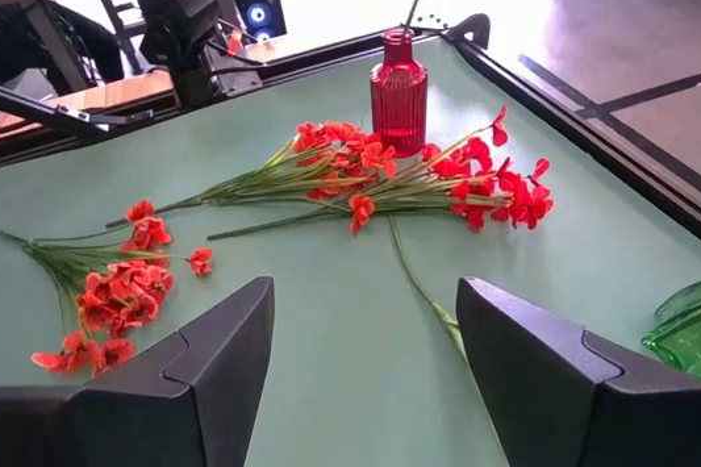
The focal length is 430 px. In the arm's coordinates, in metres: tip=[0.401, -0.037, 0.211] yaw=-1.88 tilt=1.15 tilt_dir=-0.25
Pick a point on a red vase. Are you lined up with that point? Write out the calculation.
Red vase: at (397, 91)
Going straight down, the gripper lands: below the picture
Offset right in the picture ≈ 0.034 m
Offset up in the picture ≈ 0.337 m
Picture right, in the arm's axes = (cos(yaw), sin(yaw)) = (cos(-1.88), sin(-1.88)) = (-0.304, -0.953)
Picture up, in the arm's axes = (-sin(yaw), cos(yaw)) = (0.953, -0.304)
Move = offset right * picture right + offset up * picture up = 0.034 * (-0.304, -0.953) + 0.337 * (0.953, -0.304) = (0.311, -0.135) m
New position = tip + move = (0.401, -0.037) + (0.311, -0.135) = (0.712, -0.172) m
Distance to move = sqrt(0.311^2 + (-0.135)^2) = 0.339 m
Lined up (within 0.02 m)? 0.339 >= 0.02, so no
